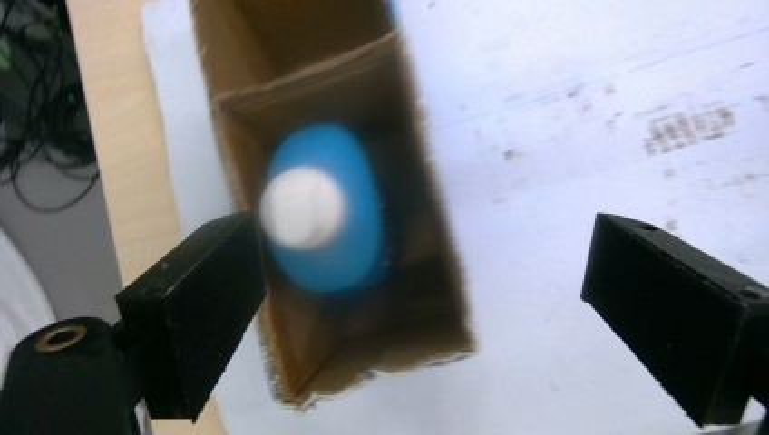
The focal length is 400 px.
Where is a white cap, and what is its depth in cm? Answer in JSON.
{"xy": [303, 203], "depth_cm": 15.1}
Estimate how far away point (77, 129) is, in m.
1.059
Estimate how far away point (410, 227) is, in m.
0.340
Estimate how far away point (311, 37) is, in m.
0.326
